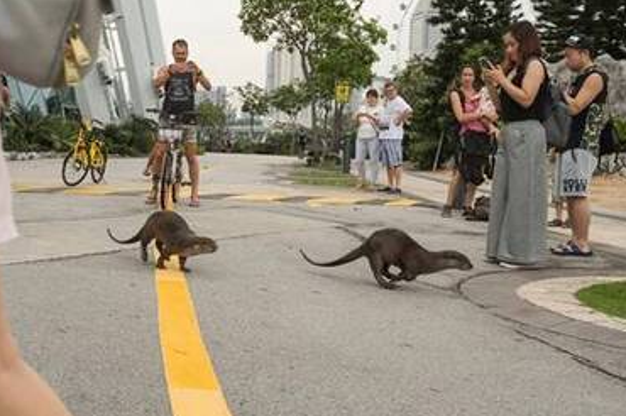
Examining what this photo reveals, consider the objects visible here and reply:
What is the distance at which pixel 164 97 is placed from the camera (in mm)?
9357

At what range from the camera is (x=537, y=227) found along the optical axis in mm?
6483

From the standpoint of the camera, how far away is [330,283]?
17.3 ft

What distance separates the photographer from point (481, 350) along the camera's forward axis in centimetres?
376

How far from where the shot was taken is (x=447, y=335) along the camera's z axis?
159 inches

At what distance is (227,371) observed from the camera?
308 cm

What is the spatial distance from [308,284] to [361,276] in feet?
2.20

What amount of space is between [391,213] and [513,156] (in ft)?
12.5

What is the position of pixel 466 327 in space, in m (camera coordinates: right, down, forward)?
(0.78, 0.62, 4.29)

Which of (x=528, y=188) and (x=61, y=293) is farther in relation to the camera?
(x=528, y=188)

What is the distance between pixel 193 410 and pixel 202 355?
2.20ft

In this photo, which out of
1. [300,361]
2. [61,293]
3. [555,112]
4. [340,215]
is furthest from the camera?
[340,215]

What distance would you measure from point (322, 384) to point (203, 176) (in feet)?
48.5

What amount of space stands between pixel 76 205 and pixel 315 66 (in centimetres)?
2881

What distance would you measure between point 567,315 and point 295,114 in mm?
63299

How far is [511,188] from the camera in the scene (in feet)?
21.5

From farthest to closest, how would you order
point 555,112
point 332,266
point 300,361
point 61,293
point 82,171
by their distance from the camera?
point 82,171 → point 555,112 → point 332,266 → point 61,293 → point 300,361

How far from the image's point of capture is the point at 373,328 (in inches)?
160

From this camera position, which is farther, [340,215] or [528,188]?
[340,215]

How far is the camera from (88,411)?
8.17 ft

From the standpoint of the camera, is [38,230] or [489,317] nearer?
[489,317]

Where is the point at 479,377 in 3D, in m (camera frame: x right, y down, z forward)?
(0.66, 0.68, 3.30)

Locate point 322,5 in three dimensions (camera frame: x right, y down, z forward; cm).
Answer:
(41, -1017, 4188)
